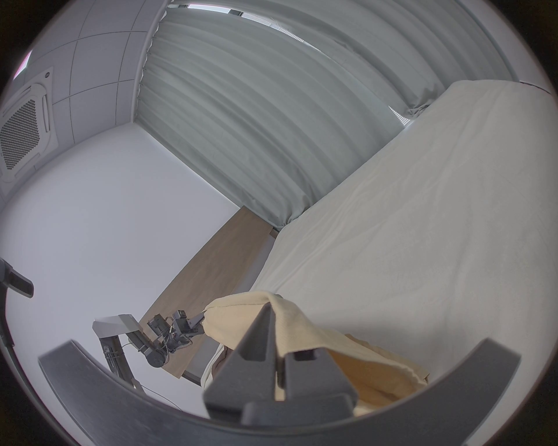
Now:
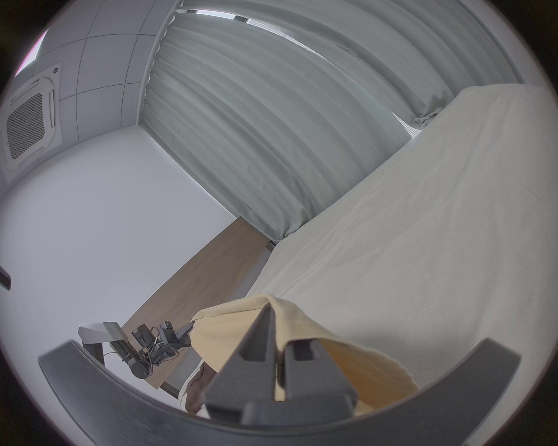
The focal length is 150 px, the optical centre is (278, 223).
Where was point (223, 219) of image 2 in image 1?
[227, 209]
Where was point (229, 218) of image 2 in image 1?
[233, 208]
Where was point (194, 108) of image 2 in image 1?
[193, 102]
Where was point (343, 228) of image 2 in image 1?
[345, 210]
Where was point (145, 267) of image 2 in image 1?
[157, 260]
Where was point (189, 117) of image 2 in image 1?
[187, 111]
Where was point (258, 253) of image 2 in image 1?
[263, 240]
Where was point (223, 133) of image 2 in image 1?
[224, 125]
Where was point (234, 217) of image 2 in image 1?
[237, 207]
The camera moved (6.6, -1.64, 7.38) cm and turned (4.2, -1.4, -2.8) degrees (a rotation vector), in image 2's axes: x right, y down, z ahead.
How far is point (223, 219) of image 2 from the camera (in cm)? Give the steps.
In image 1: (227, 209)
Lens distortion: small
Without the rotation = (227, 209) rotated by (-4.2, 1.4, 2.8) degrees = (232, 218)
Parallax in x = 232 − 223 = 9 px, too small to triangulate
Depth ≈ 147.0 cm
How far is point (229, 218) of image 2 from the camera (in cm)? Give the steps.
In image 1: (233, 208)
Lens distortion: small
Without the rotation = (233, 208) rotated by (-4.2, 1.4, 2.8) degrees = (238, 217)
Parallax in x = 238 − 229 = 9 px, too small to triangulate
Depth ≈ 151.8 cm
